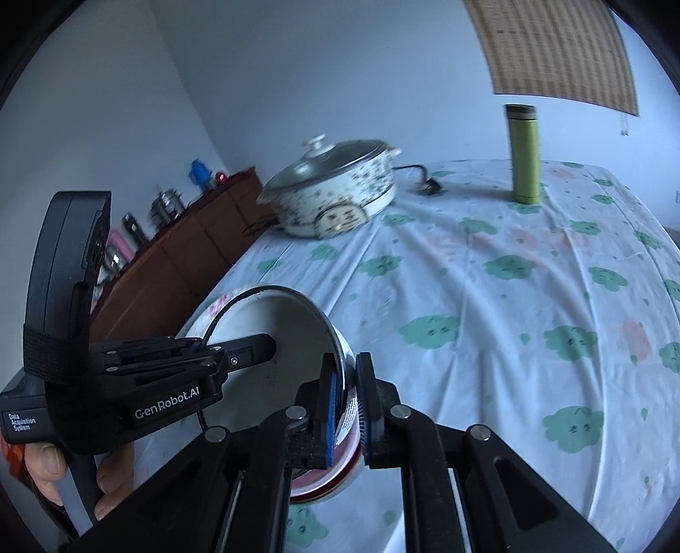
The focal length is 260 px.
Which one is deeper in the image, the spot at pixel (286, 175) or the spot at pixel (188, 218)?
The spot at pixel (188, 218).
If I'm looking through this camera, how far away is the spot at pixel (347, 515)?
16 cm.
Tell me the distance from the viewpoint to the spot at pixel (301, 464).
6 cm.
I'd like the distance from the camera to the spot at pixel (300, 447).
7 cm.
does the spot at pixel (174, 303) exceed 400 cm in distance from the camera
No.
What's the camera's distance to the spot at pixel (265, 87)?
158 cm.
